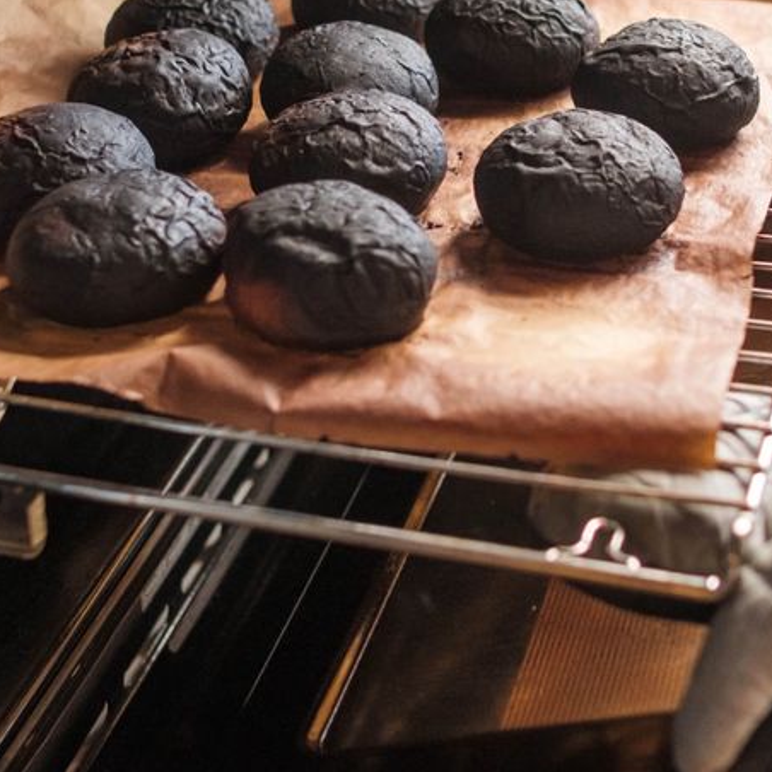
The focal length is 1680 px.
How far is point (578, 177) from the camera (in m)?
0.97
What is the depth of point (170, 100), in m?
1.09
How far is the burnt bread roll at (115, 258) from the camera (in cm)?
89.7
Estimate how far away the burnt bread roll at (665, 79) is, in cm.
110.6
